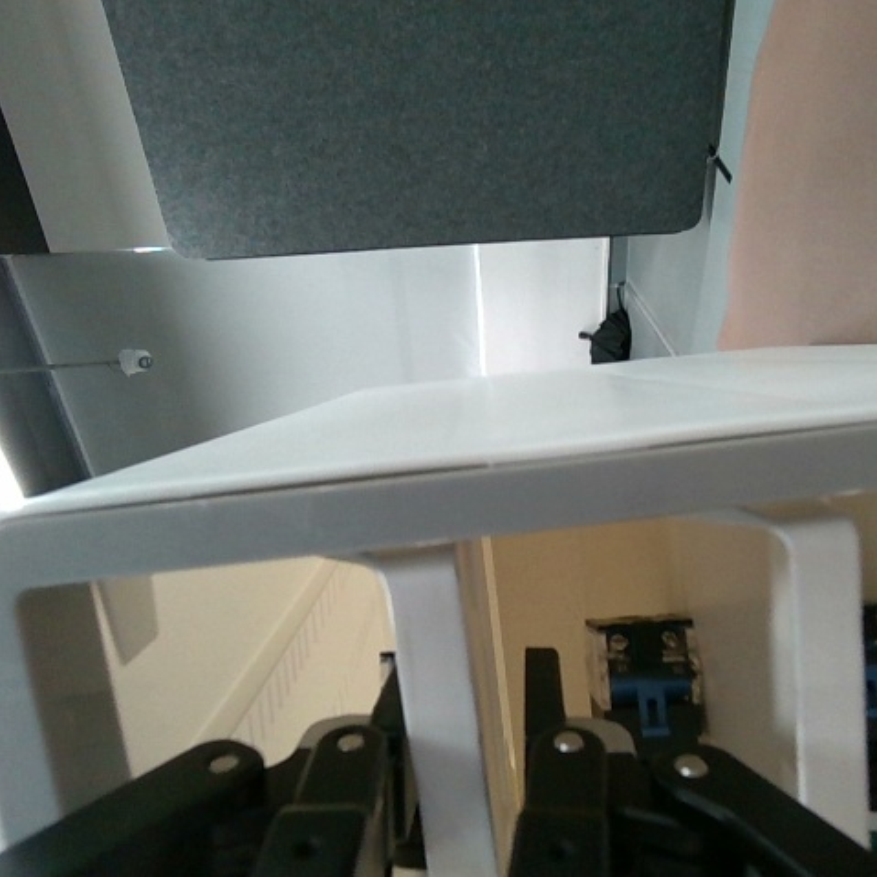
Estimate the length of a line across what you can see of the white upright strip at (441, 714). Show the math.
Real size ≈ 1.2 cm
Endpoints: (405, 721), (477, 709)
Size in the image = √((477 − 405)² + (721 − 709)²) = 73 px
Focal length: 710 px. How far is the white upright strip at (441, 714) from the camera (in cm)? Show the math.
Distance from the camera = focal length × real size ÷ size in the image = 710 × 1.2 ÷ 73 = 11.7 cm
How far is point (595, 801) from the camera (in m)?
0.097
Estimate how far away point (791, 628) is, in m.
0.126
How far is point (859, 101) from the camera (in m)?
0.374
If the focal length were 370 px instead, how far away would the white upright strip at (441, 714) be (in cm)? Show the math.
Distance from the camera = focal length × real size ÷ size in the image = 370 × 1.2 ÷ 73 = 6.1 cm
